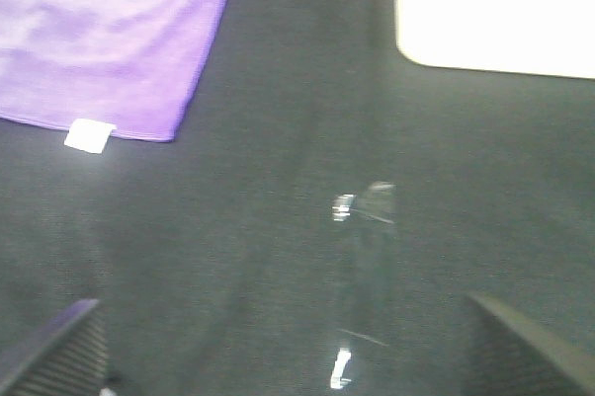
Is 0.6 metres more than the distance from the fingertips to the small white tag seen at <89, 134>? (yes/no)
yes

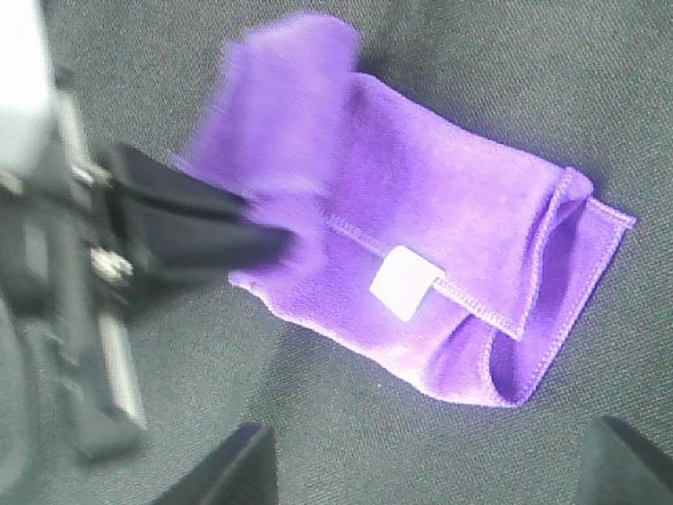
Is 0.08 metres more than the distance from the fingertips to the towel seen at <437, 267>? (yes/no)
no

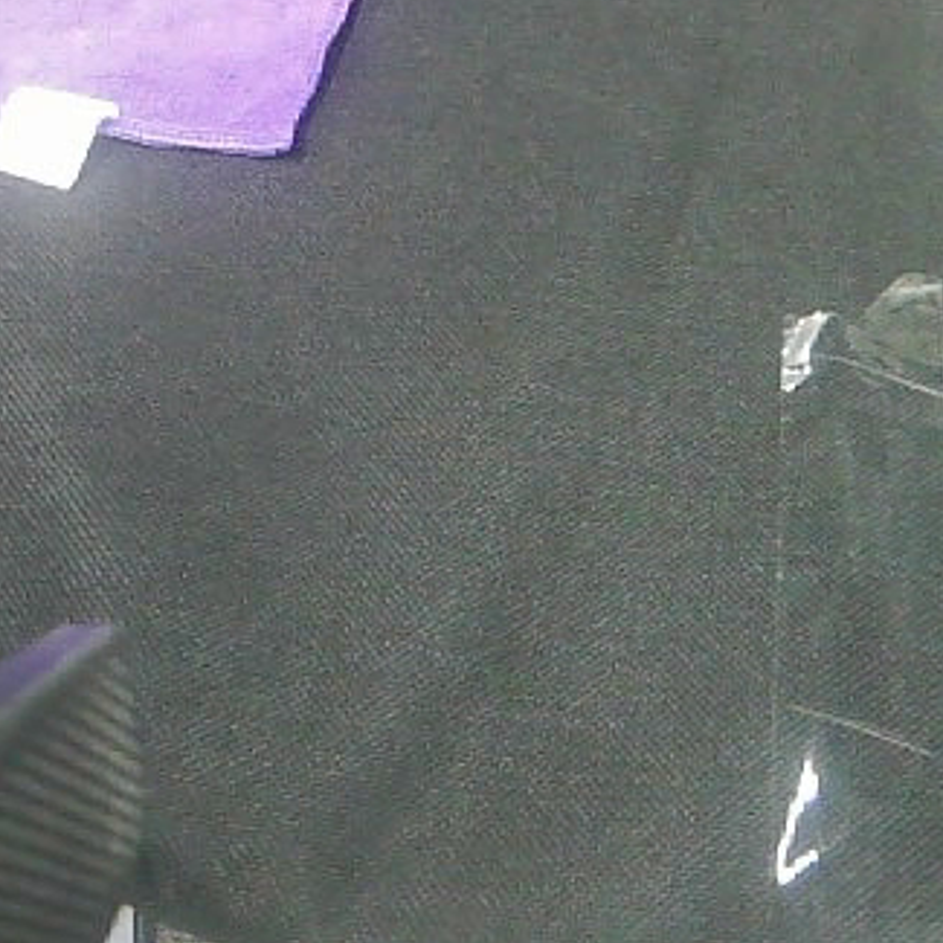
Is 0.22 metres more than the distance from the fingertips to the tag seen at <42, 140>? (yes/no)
no

